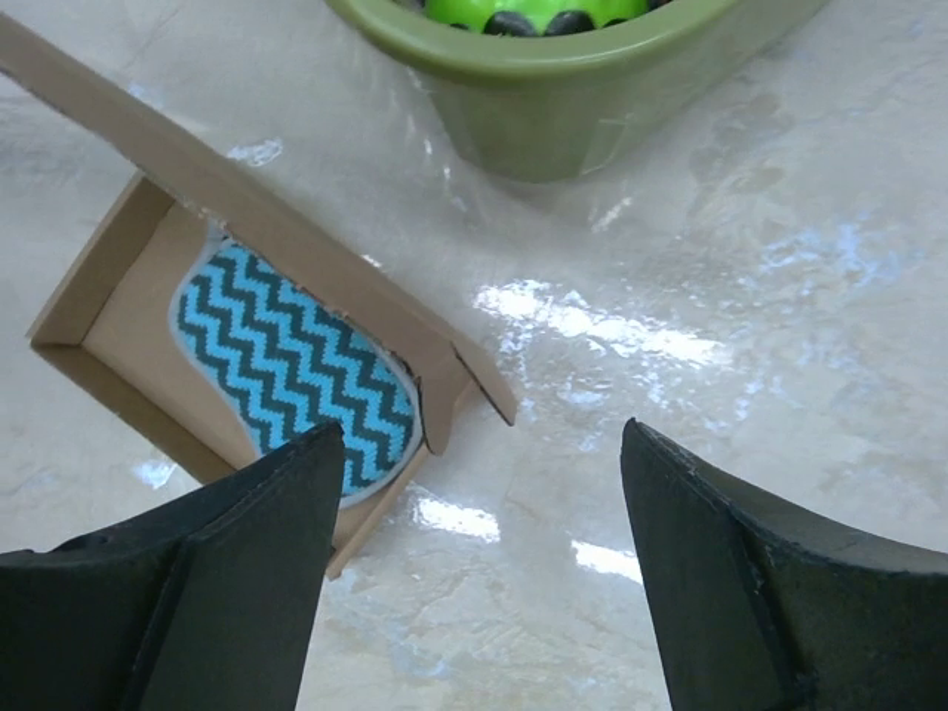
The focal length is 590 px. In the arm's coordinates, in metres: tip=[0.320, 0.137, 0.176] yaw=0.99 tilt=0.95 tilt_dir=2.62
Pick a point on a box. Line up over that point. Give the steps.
Box: at (104, 332)
Going straight down, the gripper lands at: (508, 420)
Gap right in the picture ≈ -0.226 m
Gap up in the picture ≈ 0.048 m
Picture right, in the arm's axes = (cos(yaw), sin(yaw)) = (cos(0.99), sin(0.99)) = (0.549, 0.836)
Picture up, in the arm's axes = (-sin(yaw), cos(yaw)) = (-0.836, 0.549)
Move = gap right * picture right + gap up * picture up = -0.226 * (0.549, 0.836) + 0.048 * (-0.836, 0.549) = (-0.164, -0.163) m
New position = tip + move = (0.320, 0.137) + (-0.164, -0.163) = (0.156, -0.026) m
Length of the move = sqrt((-0.164)^2 + (-0.163)^2) = 0.231 m
Lined up before the move (within 0.02 m)? 0.231 >= 0.02, so no
